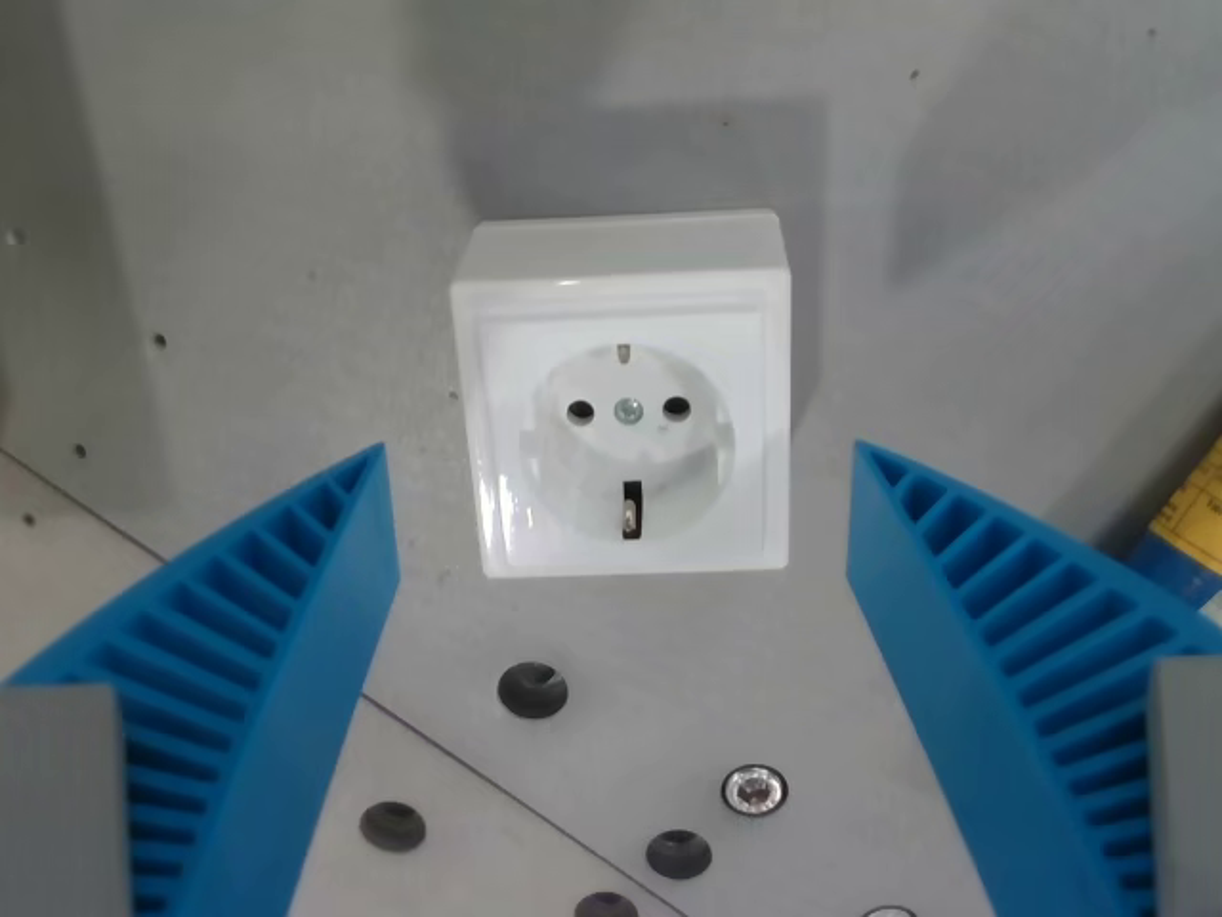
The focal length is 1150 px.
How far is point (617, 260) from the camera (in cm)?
21.3
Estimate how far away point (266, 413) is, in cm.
26.8
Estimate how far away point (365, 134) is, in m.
0.240
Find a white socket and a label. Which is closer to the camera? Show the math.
White socket: pixel (625, 339), depth ≈ 20.4 cm
Label: pixel (1190, 520), depth ≈ 25.3 cm
Compare the depths: 20.4 < 25.3
Answer: white socket
